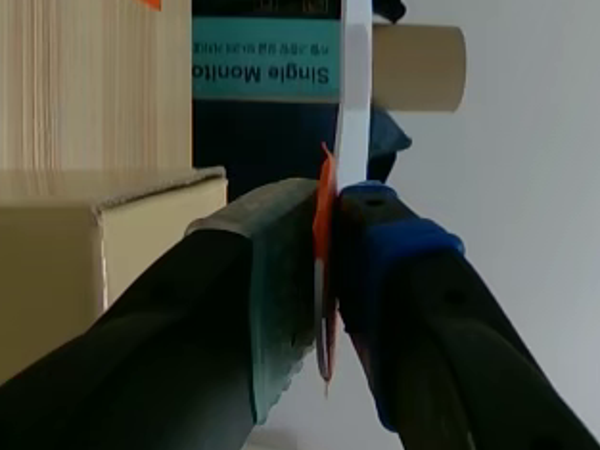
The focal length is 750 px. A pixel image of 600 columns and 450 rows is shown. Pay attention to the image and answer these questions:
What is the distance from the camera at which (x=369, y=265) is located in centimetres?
10.3

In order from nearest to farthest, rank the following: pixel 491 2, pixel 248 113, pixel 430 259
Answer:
1. pixel 430 259
2. pixel 248 113
3. pixel 491 2

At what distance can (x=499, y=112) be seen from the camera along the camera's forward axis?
127.6 centimetres

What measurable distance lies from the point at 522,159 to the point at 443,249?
4.293ft

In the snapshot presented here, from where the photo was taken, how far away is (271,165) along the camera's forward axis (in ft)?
2.00

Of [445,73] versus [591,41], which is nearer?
[445,73]

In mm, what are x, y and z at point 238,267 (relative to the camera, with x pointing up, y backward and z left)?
(-5, -97, 7)

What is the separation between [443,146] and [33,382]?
131.7 cm

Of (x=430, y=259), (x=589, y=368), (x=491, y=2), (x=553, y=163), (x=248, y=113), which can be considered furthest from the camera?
(x=589, y=368)

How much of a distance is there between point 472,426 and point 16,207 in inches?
5.28

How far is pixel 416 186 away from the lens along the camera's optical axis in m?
1.43

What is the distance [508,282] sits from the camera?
62.99 inches

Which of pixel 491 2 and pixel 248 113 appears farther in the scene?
pixel 491 2

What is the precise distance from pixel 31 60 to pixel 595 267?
1396 mm

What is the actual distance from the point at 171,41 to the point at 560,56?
33.50 inches

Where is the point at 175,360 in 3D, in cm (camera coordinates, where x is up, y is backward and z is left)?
(-1.5, -8.4, 1.3)

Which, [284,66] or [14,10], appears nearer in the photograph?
[14,10]

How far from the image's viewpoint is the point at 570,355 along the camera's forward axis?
176.3 cm

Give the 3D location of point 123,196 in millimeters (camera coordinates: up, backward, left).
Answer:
(7, -191, 43)

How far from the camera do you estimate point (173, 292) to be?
0.09 m

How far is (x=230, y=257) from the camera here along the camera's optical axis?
9.6cm

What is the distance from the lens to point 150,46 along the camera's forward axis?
1.583ft

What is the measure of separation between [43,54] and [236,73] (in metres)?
0.29
